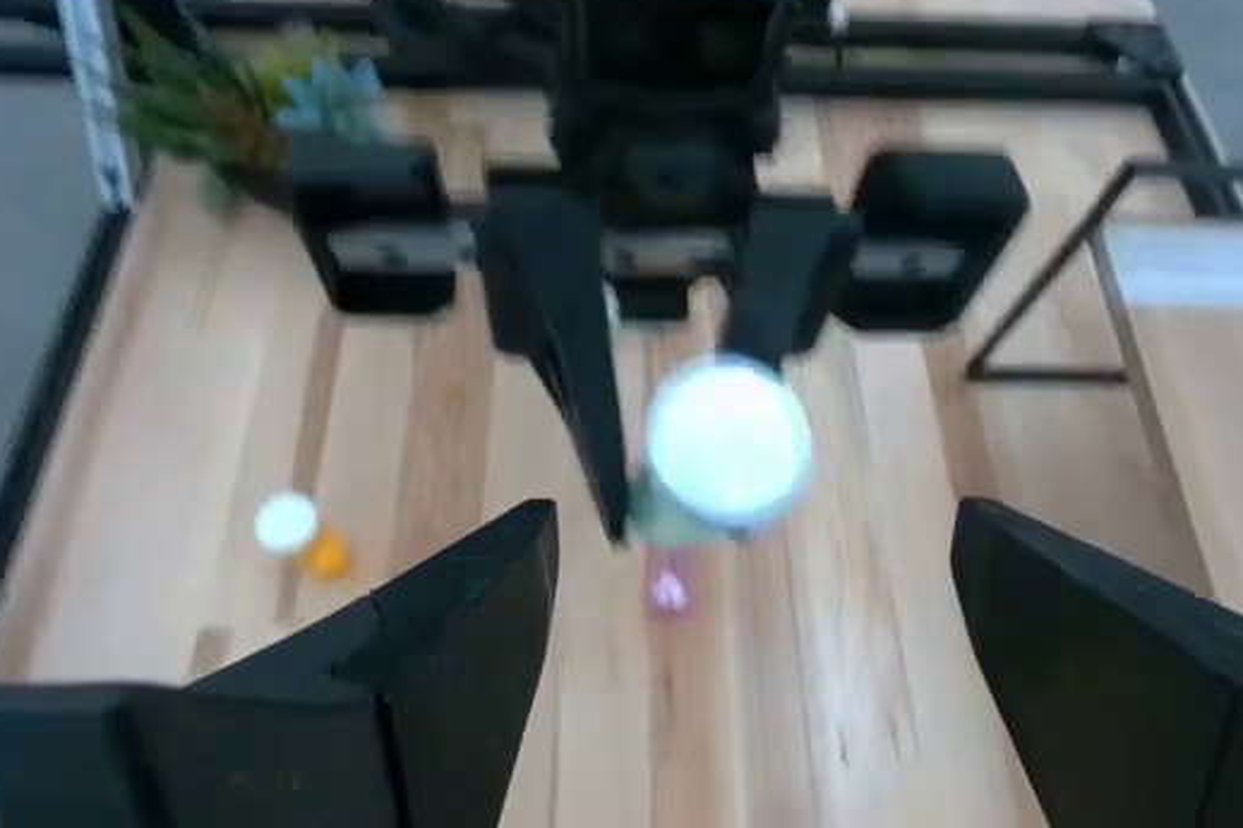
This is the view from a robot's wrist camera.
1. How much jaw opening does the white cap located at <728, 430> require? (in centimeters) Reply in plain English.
2.5 centimetres
